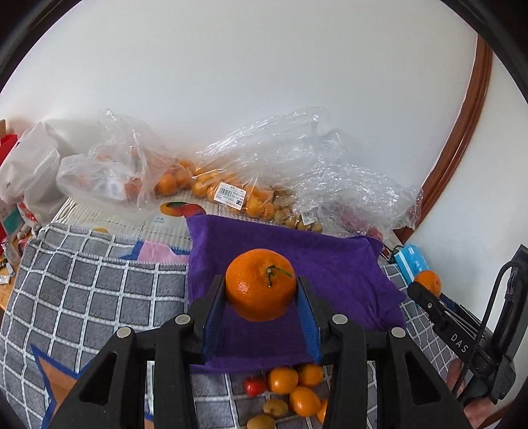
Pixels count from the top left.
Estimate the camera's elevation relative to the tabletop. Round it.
The camera is at 9 inches.

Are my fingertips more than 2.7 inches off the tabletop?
Yes

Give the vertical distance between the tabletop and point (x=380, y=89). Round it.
Its height is 14 inches.

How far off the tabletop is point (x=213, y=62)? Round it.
It's 10 inches up.

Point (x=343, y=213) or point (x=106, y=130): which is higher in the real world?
Point (x=106, y=130) is higher.

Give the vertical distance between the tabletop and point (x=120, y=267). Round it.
It's 0 inches up.

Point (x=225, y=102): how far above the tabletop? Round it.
It's 7 inches up.

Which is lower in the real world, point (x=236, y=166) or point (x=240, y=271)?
Point (x=236, y=166) is lower.

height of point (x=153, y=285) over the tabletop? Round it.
Its height is 0 inches.

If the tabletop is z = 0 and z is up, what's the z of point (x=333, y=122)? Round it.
It's 8 inches up.

